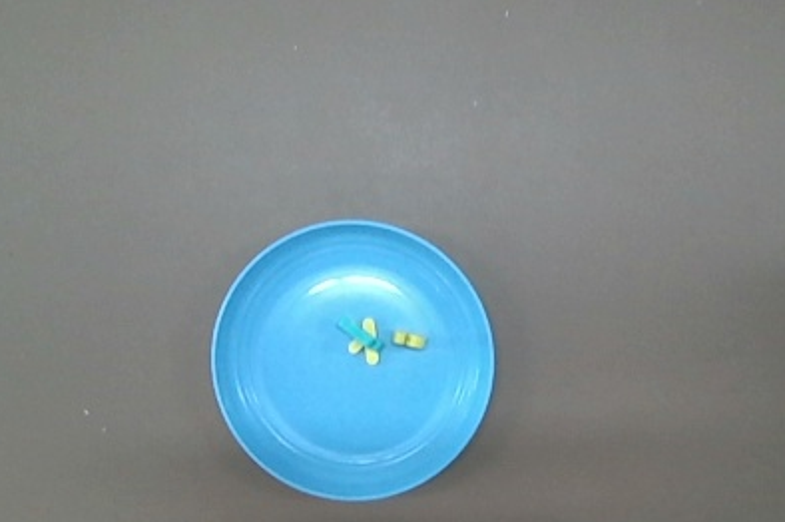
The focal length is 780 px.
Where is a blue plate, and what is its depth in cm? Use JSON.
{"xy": [285, 429], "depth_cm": 56.1}
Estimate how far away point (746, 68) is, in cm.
54.5
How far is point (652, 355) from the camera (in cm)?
56.7
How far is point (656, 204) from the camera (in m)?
0.555
